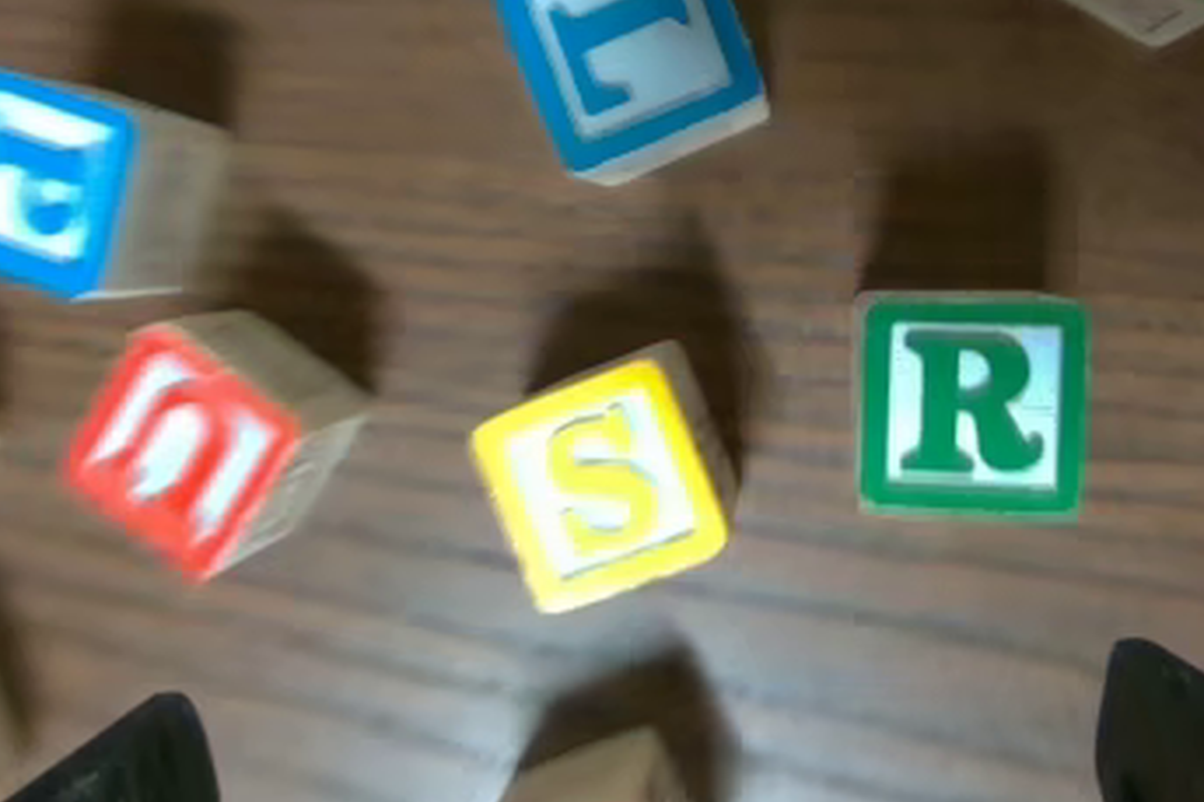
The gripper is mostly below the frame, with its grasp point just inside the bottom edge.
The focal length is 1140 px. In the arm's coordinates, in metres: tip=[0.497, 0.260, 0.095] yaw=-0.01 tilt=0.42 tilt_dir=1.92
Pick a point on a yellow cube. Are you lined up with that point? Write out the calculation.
Yellow cube: at (603, 464)
Where the gripper would land: (695, 582)
Gap right in the image ≈ -0.013 m
Gap up in the image ≈ 0.017 m
Image right, in the arm's axes = (cos(yaw), sin(yaw)) = (cos(-0.01), sin(-0.01)) = (1.000, -0.010)
Image up, in the arm's axes = (-sin(yaw), cos(yaw)) = (0.010, 1.000)
Move = gap right × image right + gap up × image up = -0.013 × (1.000, -0.010) + 0.017 × (0.010, 1.000) = (-0.013, 0.017) m
New position = tip + move = (0.497, 0.260) + (-0.013, 0.017) = (0.484, 0.277) m
Distance to move = √((-0.013)² + 0.017²) = 0.021 m
Lined up (within 0.02 m)? 0.021 ≥ 0.02, so no
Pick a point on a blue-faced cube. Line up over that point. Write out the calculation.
Blue-faced cube: at (75, 190)
Where the gripper would land: (695, 582)
Gap right in the image ≈ -0.096 m
Gap up in the image ≈ 0.056 m
Image right, in the arm's axes = (cos(yaw), sin(yaw)) = (cos(-0.01), sin(-0.01)) = (1.000, -0.010)
Image up, in the arm's axes = (-sin(yaw), cos(yaw)) = (0.010, 1.000)
Move = gap right × image right + gap up × image up = -0.096 × (1.000, -0.010) + 0.056 × (0.010, 1.000) = (-0.095, 0.057) m
New position = tip + move = (0.497, 0.260) + (-0.095, 0.057) = (0.402, 0.317) m
Distance to move = √((-0.095)² + 0.057²) = 0.111 m
Lined up already (within 0.02 m)? 0.111 ≥ 0.02, so no
